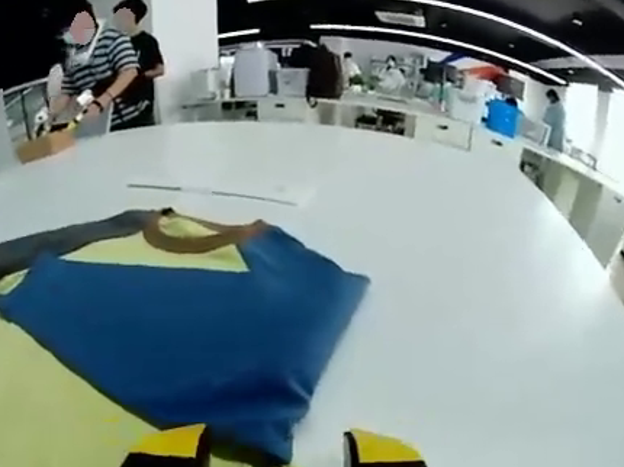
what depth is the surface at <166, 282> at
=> Somewhere near 21 cm.
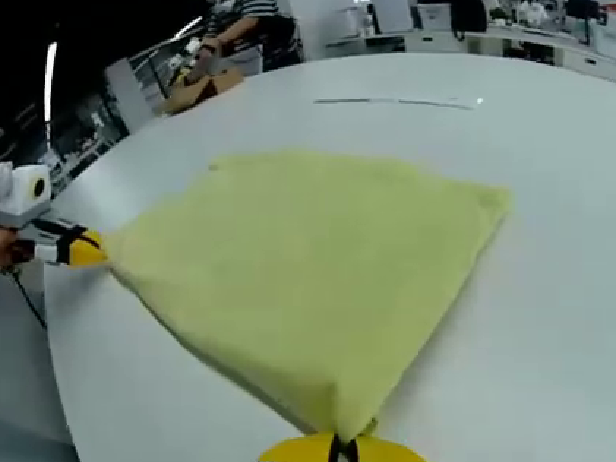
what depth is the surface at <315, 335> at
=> Somewhere near 14 cm.
